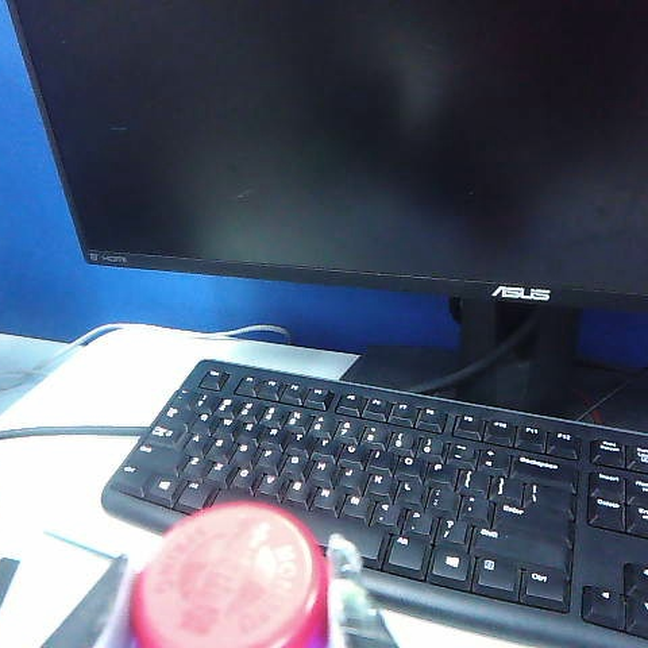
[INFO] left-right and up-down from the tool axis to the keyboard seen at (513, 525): 132 millimeters right; 199 millimeters down
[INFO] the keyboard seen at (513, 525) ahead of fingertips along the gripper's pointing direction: 177 millimeters
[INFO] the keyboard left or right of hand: right
